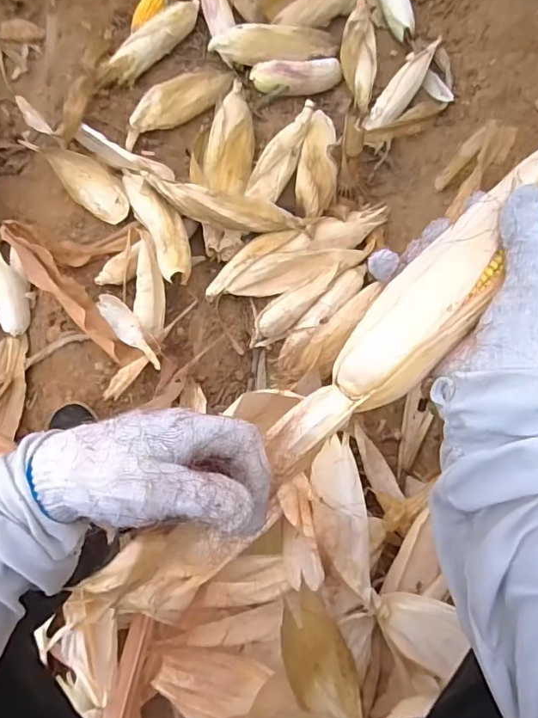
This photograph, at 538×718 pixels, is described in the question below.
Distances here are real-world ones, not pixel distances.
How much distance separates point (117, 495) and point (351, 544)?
1.392 ft

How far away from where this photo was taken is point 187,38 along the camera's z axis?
1.017 m

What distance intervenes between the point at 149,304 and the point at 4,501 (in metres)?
0.569

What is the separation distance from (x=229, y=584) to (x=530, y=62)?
1.012m

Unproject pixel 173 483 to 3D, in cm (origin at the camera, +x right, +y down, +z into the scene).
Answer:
(-5.6, 7.3, 29.5)

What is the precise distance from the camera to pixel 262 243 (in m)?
0.837

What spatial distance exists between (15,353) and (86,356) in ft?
0.454

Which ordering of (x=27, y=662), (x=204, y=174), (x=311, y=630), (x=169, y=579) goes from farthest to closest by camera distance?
(x=204, y=174) → (x=169, y=579) → (x=311, y=630) → (x=27, y=662)

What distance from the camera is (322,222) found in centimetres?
85.3

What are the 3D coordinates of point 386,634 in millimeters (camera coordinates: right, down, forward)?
(146, 343, 626)

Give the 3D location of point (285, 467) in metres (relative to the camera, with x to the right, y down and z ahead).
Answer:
(0.012, 0.079, 0.366)

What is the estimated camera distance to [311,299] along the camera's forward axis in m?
0.837

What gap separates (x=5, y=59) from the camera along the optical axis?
1.042 meters

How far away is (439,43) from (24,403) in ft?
3.357

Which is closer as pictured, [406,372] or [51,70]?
[406,372]

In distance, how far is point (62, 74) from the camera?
39.03 inches

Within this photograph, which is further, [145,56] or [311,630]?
[145,56]

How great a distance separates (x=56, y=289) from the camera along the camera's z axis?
0.811 metres

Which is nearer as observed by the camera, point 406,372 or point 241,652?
point 406,372

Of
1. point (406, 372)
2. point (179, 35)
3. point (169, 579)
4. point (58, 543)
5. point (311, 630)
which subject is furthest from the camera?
point (179, 35)

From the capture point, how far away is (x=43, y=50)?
1.031 meters

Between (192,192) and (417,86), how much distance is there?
0.481m

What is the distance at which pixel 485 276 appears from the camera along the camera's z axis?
324mm
